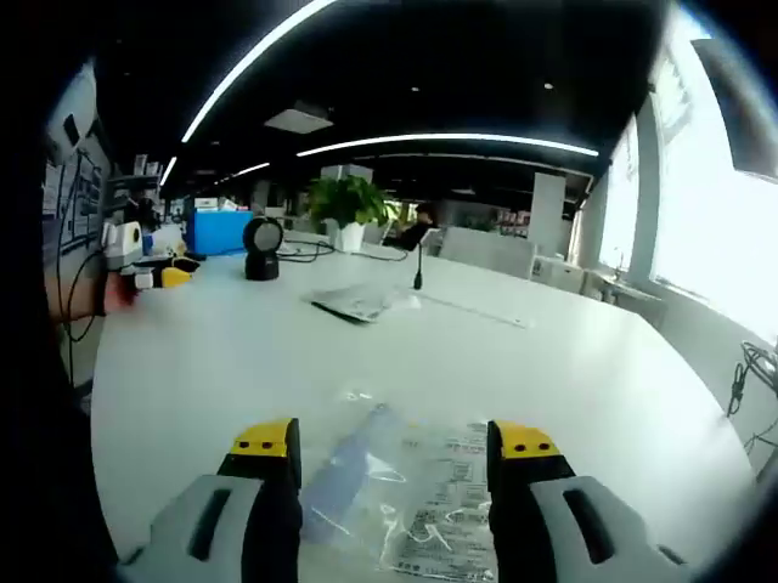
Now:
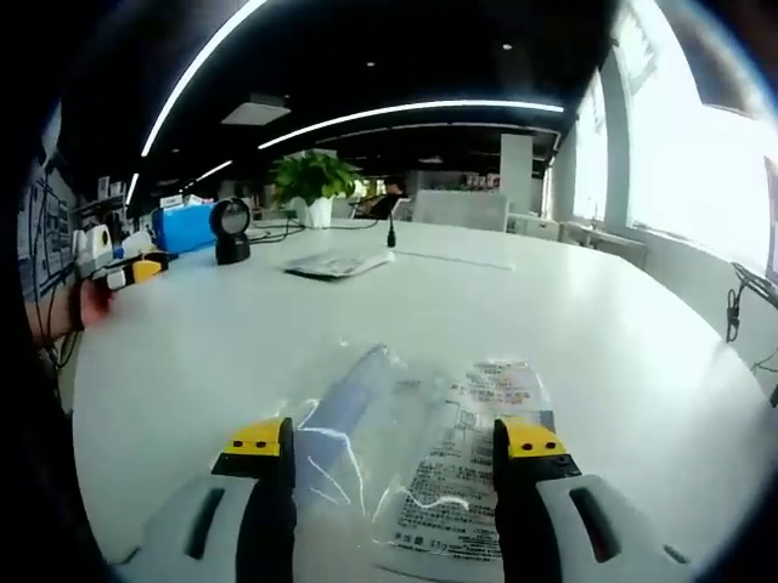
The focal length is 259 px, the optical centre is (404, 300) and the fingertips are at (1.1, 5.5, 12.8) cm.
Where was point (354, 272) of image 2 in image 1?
[378, 318]
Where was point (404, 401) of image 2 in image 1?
[406, 460]
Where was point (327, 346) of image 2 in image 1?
[341, 395]
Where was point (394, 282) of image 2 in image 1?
[415, 333]
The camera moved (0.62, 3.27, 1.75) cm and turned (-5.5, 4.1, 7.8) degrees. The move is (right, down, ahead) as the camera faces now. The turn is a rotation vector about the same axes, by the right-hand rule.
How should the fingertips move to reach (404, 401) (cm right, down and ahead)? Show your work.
Match in image 1: (406, 460)
Lens distortion: too large to triangulate
Depth by eye ≈ 13.6 cm
Right of the camera ≈ 0.0 cm
Down from the camera ≈ 5.6 cm
Offset = (right, down, depth) - fingertips = (0.0, 5.6, 13.6) - (1.1, 5.5, 12.8) = (-1.1, 0.1, 0.8) cm
Between the fingers? maybe
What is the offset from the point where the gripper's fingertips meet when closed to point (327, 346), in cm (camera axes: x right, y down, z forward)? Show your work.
Match in image 1: (341, 395)
Lens distortion: too large to triangulate
Depth by eye ≈ 19.7 cm
Right of the camera ≈ -6.1 cm
Down from the camera ≈ 3.7 cm
Offset = (right, down, depth) - fingertips = (-6.1, 3.7, 19.7) - (1.1, 5.5, 12.8) = (-7.2, -1.8, 6.9) cm
Between the fingers? no
